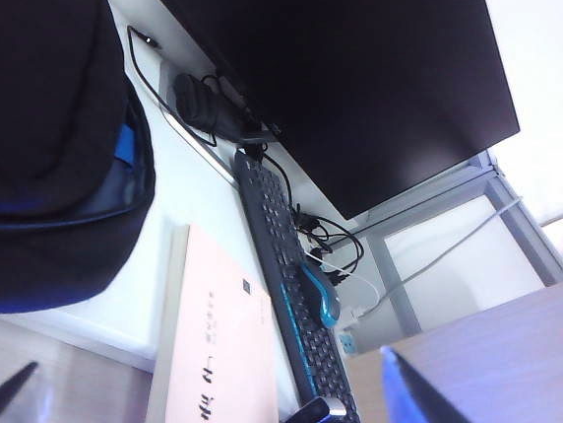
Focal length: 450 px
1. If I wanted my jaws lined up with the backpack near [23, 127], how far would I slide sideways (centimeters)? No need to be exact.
left: 10 cm
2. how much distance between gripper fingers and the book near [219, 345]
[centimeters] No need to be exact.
33 cm
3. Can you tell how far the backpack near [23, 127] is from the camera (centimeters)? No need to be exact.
22 cm
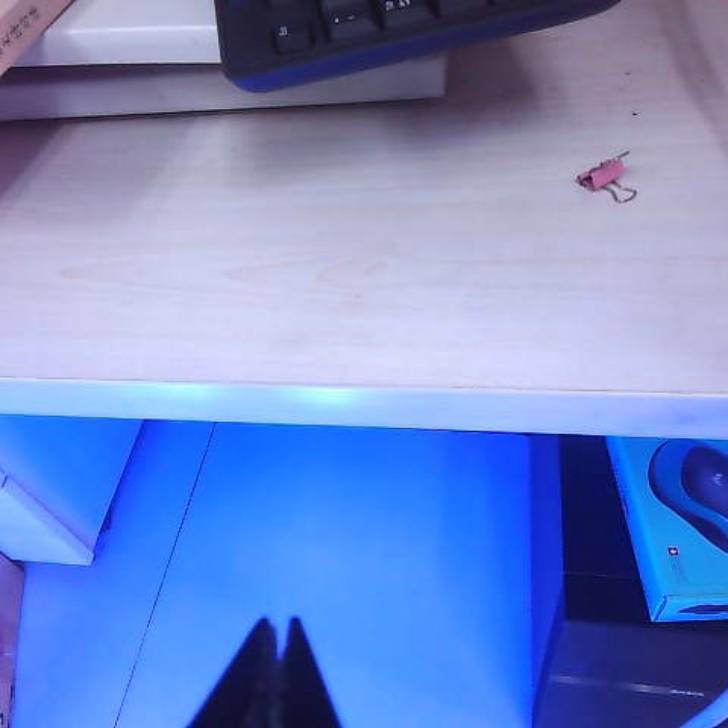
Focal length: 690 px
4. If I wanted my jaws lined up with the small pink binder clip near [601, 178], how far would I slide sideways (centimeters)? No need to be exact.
right: 11 cm
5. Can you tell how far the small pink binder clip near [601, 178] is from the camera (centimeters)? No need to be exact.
28 cm
